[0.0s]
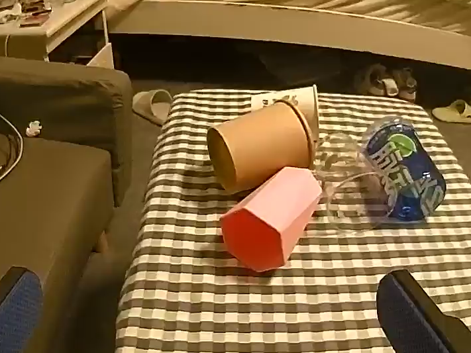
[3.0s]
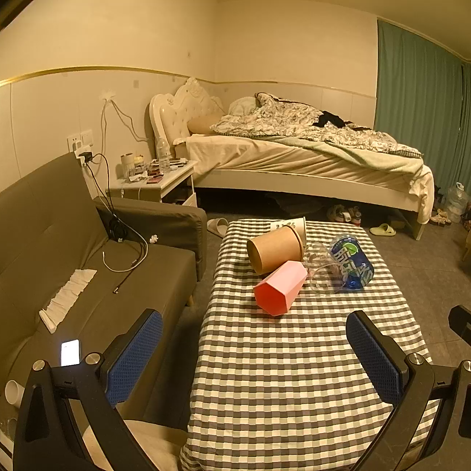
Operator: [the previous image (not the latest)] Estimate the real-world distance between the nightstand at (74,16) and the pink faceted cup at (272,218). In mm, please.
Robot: 1006 millimetres
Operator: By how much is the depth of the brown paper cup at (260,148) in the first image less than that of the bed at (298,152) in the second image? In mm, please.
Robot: 937 millimetres
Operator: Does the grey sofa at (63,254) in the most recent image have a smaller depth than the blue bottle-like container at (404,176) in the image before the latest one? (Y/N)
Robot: N
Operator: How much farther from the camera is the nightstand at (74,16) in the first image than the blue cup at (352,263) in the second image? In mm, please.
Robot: 712 millimetres
